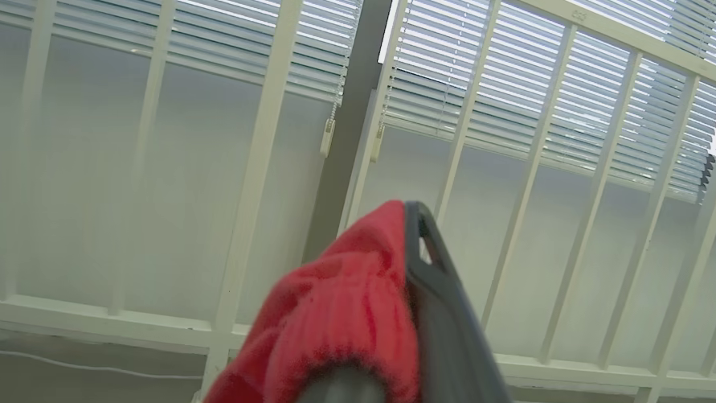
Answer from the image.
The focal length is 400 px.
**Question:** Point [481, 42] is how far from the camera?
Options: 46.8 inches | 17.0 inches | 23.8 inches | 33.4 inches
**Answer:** 33.4 inches

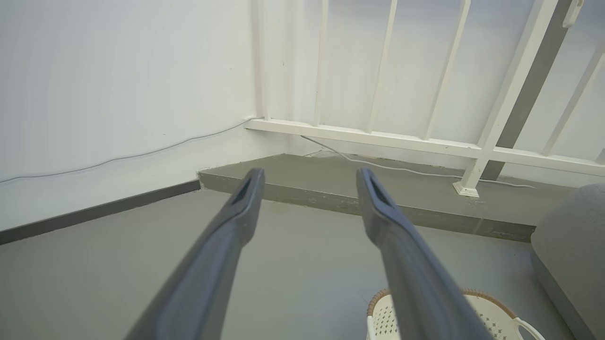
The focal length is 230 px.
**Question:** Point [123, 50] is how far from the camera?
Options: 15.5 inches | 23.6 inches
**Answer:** 23.6 inches

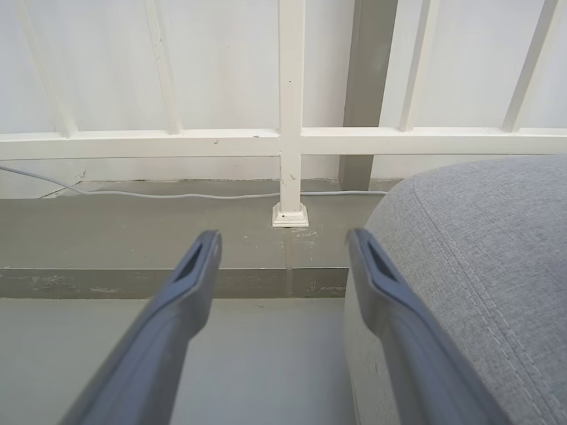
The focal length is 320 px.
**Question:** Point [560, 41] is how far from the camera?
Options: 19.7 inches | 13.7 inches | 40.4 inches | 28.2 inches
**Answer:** 28.2 inches

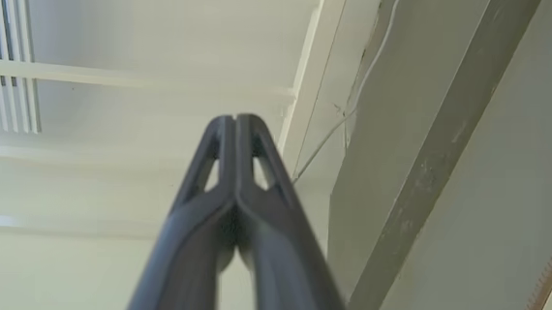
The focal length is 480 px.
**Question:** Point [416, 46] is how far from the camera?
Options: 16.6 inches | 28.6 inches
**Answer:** 28.6 inches

